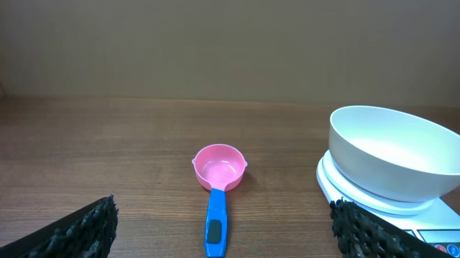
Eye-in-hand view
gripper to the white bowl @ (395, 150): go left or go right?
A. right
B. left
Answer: A
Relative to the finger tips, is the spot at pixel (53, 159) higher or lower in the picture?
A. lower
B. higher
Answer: B
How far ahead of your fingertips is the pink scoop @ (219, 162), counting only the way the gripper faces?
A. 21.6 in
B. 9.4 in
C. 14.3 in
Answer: B
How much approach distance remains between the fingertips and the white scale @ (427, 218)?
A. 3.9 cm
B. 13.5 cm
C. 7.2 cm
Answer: B
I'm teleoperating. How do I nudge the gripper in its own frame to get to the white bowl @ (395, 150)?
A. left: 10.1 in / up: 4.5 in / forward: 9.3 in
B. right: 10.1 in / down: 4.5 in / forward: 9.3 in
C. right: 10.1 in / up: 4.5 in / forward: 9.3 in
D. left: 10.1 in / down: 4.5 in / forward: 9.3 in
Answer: B
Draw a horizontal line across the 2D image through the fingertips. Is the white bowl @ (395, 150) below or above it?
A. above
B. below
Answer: A
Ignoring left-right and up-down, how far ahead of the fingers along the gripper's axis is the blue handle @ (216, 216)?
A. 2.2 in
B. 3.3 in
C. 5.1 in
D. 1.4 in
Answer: C
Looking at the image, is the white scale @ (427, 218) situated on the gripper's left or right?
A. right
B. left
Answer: A
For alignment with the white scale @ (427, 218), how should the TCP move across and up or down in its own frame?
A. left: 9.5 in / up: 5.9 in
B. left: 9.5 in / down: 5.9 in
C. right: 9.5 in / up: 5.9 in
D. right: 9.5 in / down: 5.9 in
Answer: D
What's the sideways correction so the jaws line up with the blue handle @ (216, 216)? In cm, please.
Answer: Left: 1.6 cm
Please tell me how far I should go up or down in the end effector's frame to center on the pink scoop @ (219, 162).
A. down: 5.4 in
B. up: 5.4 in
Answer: A
